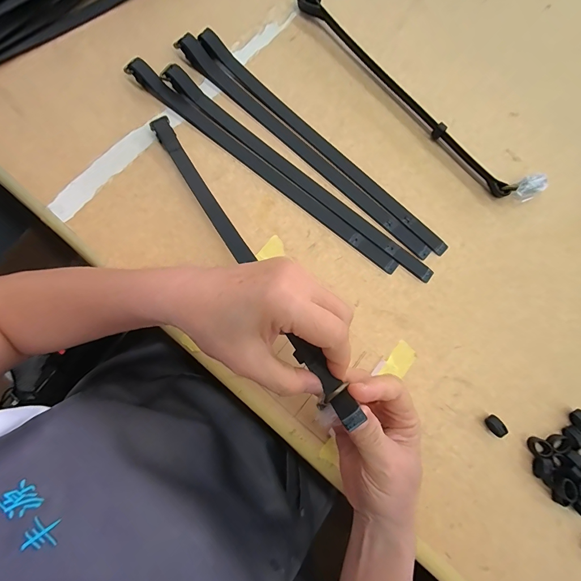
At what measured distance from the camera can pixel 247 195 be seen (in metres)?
0.369

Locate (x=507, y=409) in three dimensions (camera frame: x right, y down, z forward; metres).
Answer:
(0.225, 0.123, 0.345)

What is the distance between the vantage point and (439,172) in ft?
1.276

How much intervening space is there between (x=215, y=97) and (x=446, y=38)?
0.986 feet

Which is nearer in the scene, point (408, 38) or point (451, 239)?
point (451, 239)

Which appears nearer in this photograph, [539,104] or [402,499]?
[402,499]

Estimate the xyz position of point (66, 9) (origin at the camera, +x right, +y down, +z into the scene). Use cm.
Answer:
(-26.4, -33.0, 39.2)

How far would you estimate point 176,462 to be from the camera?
0.268m

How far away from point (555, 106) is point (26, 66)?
2.087 feet

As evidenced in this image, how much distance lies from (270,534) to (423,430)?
17.8cm

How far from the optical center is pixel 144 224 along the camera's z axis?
1.171 ft

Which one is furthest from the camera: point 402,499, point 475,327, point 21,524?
point 475,327

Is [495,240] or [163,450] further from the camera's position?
[495,240]

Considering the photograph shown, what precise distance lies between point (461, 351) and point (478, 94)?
315 mm

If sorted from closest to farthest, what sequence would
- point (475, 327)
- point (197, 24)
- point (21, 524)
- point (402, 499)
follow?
1. point (21, 524)
2. point (402, 499)
3. point (475, 327)
4. point (197, 24)

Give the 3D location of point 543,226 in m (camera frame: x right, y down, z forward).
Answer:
(0.291, -0.073, 0.383)

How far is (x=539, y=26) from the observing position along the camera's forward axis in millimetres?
431

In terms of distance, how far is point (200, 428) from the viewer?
1.091 feet

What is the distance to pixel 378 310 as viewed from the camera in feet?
1.172

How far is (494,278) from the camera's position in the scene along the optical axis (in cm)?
37.2

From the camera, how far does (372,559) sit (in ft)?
0.847

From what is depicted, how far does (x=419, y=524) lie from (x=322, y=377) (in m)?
0.206

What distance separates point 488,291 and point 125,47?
1.659ft
